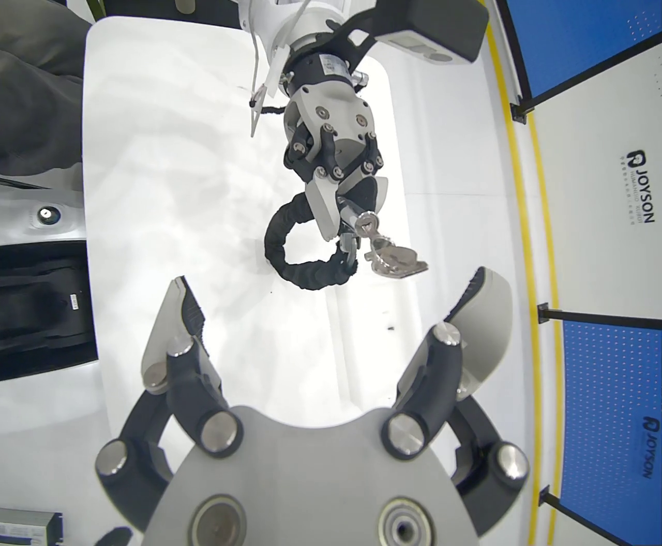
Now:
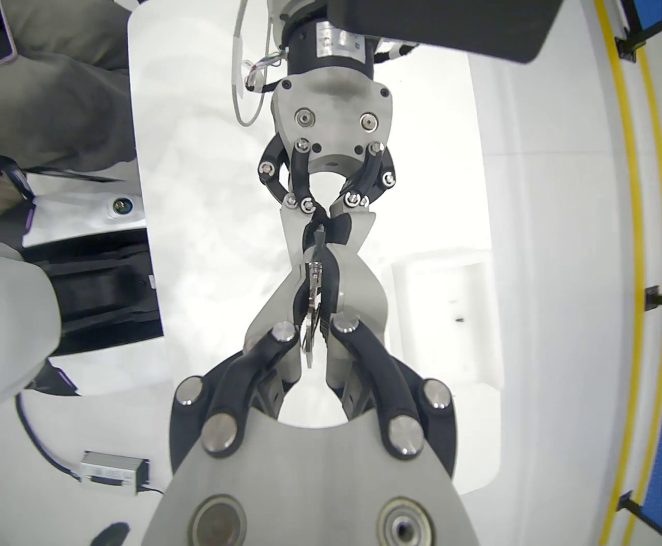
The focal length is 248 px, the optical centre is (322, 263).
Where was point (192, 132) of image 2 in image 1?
[147, 147]
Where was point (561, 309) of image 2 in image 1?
hidden
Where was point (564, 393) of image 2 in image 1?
[481, 397]
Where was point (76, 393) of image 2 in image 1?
out of view
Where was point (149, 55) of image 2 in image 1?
[109, 69]
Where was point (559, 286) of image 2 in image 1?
hidden
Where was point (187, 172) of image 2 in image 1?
[139, 185]
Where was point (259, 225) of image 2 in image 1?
[212, 240]
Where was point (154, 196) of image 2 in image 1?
[100, 205]
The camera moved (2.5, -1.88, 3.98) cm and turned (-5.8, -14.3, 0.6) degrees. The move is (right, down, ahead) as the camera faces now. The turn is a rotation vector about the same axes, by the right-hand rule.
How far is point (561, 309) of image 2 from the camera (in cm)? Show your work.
Match in image 1: hidden, so can't triangulate
Estimated depth ≈ 118.9 cm
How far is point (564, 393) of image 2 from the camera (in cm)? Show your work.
Match in image 1: (481, 397)
Lens distortion: too large to triangulate
Estimated depth ≈ 122.9 cm
